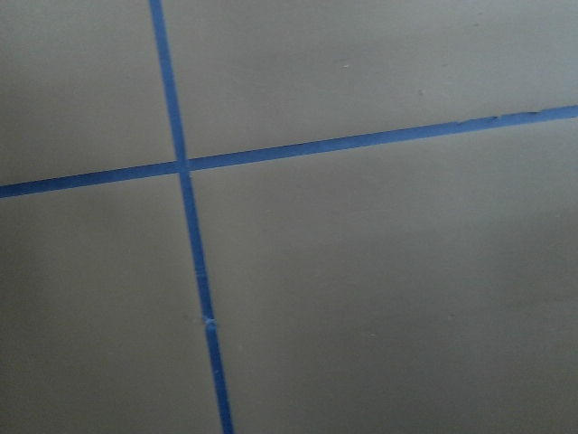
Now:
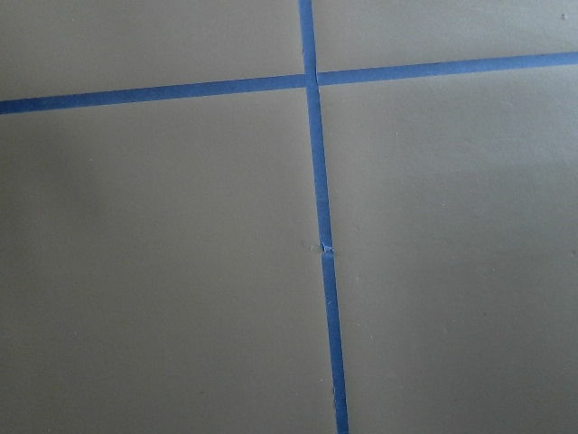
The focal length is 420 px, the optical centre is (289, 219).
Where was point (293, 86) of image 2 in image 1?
[166, 172]
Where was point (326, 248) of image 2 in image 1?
[208, 320]
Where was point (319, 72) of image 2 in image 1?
[189, 159]
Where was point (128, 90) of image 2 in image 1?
[15, 186]
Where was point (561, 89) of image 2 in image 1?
[424, 160]
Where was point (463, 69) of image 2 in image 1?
[327, 147]
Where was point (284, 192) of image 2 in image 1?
[164, 270]
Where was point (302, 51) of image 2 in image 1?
[172, 141]
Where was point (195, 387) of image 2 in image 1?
out of view
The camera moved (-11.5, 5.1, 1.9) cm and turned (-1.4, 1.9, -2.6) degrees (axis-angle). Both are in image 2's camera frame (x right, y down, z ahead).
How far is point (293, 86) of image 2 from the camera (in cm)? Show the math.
In image 1: (166, 172)
Lens distortion: small
With the camera's turn undone = (166, 172) rotated by (1.4, -1.9, 2.6) degrees = (153, 155)
Shift in x = 153 - 293 = -140 px
Pixels from centre = 153 - 289 = -136 px
Depth = (focal length * move right - pixels from centre * move ahead) / shift = (420 * (-11.5) - (-136) * 1.9) / (-140) = (-4830 - (-258.4)) / (-140) = -4571.6 / (-140) = 32.7 cm
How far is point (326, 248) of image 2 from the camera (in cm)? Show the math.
In image 1: (208, 320)
Lens distortion: small
With the camera's turn undone = (208, 320) rotated by (1.4, -1.9, 2.6) degrees = (190, 306)
Shift in x = 190 - 326 = -136 px
Pixels from centre = 190 - 289 = -99 px
Depth = (focal length * move right - pixels from centre * move ahead) / shift = (420 * (-11.5) - (-99) * 1.9) / (-136) = (-4830 - (-188.1)) / (-136) = -4641.9 / (-136) = 34.1 cm
